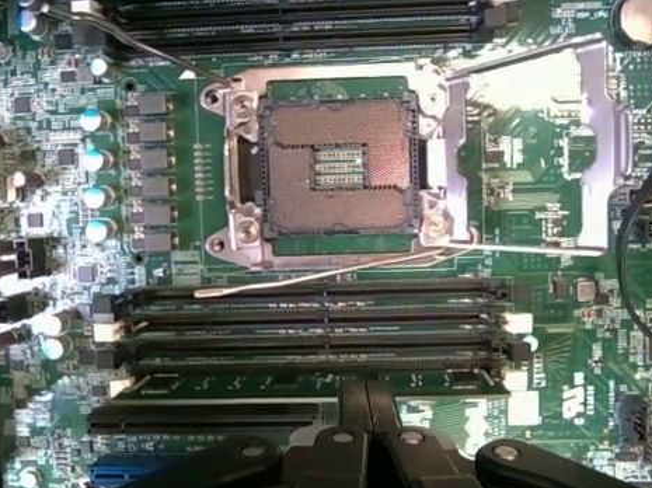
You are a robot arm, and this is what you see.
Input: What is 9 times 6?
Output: Nine times six is 54.
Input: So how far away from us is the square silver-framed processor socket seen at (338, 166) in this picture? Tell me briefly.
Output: About 208 mm from the camera.
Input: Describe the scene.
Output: A green circuit board fills the view, with an open, silver-framed socket and long dark slots above and below it. Many small components cover the left side. A black gripper reaches in from the bottom edge.
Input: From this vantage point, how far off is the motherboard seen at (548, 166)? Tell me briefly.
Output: About 207 mm from the camera.
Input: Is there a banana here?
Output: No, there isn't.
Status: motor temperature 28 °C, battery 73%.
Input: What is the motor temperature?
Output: 28 °C.
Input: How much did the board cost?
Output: The photo doesn't show what the board cost.
